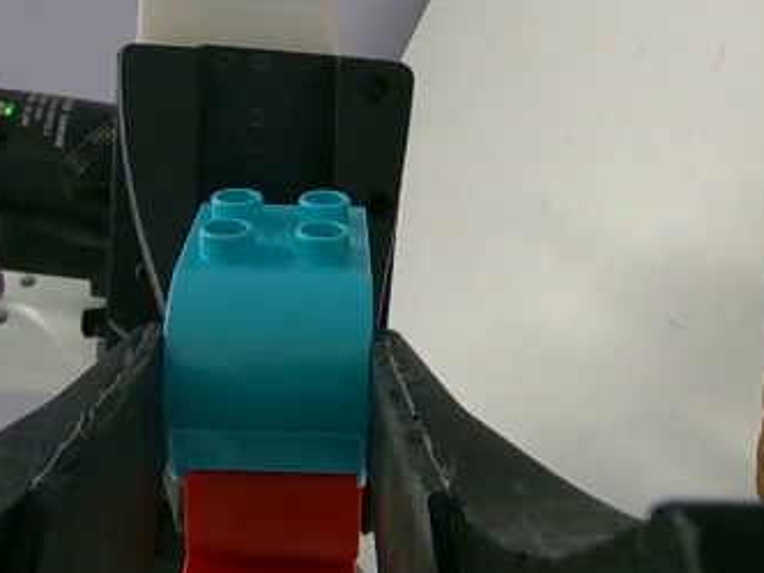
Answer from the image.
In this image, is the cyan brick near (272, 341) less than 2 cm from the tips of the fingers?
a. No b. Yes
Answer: b.
